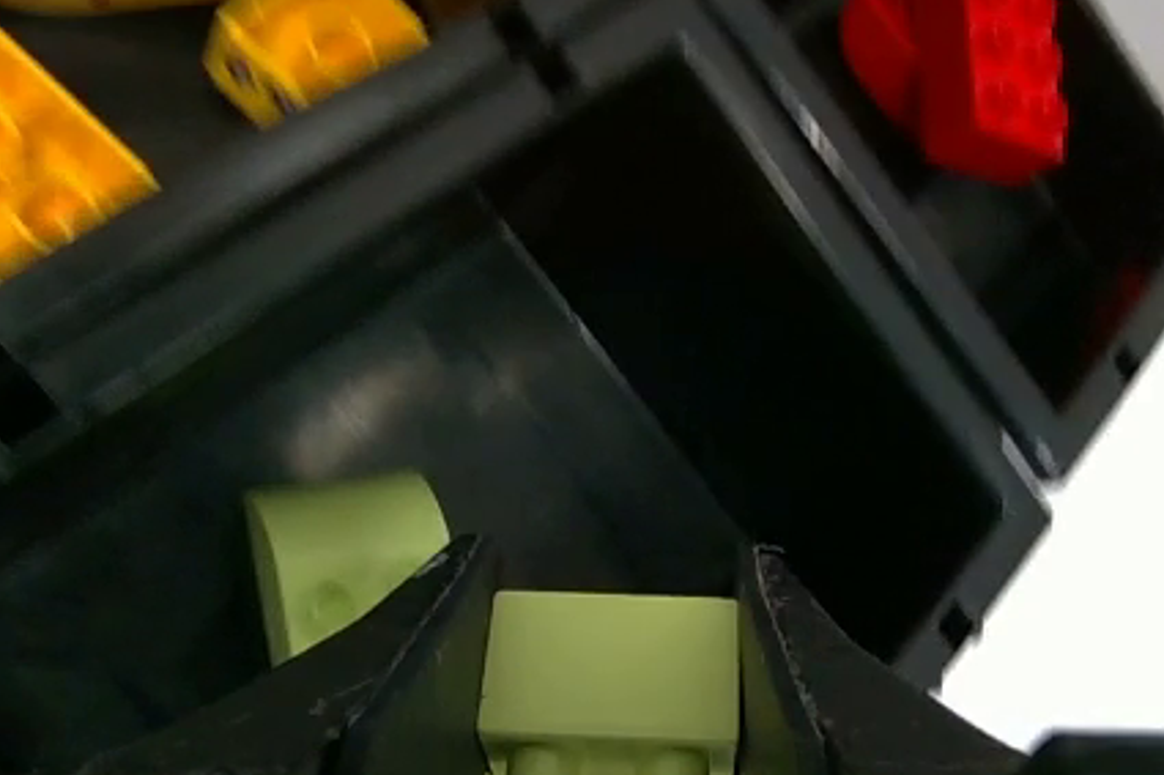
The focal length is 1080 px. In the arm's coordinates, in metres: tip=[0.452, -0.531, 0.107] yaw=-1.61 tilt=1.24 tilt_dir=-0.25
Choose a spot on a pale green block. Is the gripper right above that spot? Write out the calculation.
Pale green block: at (612, 710)
Going straight down, the gripper lands at: (426, 635)
Error right in the picture ≈ -0.007 m (as if seen from straight overhead; perspective puts the point's pixel right of the landing spot)
Error up in the picture ≈ -0.019 m
Picture right, in the arm's axes = (cos(yaw), sin(yaw)) = (cos(-1.61), sin(-1.61)) = (-0.039, -0.999)
Picture up, in the arm's axes = (-sin(yaw), cos(yaw)) = (0.999, -0.039)
Move = error right × picture right + error up × picture up = -0.007 × (-0.039, -0.999) + (-0.019) × (0.999, -0.039) = (-0.019, 0.008) m
New position = tip + move = (0.452, -0.531) + (-0.019, 0.008) = (0.433, -0.523) m
Length of the move = √((-0.019)² + 0.008²) = 0.021 m
Lined up (within 0.02 m)? 0.021 ≥ 0.02, so no
